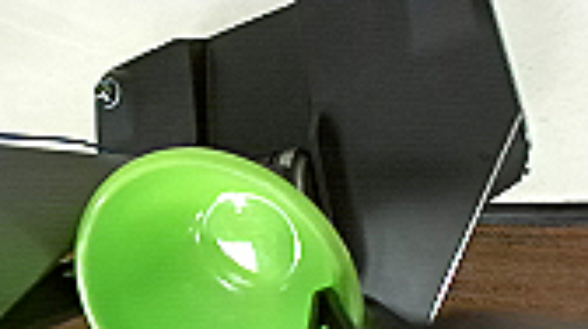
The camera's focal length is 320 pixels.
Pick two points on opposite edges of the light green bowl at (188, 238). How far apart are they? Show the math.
Real size ≈ 11.9 cm
Edge pixels: (78, 238), (341, 238)
Size in pixels = 341 - 78 = 263 px
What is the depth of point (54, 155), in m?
0.154
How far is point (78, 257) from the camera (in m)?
0.149
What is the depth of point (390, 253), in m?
0.361
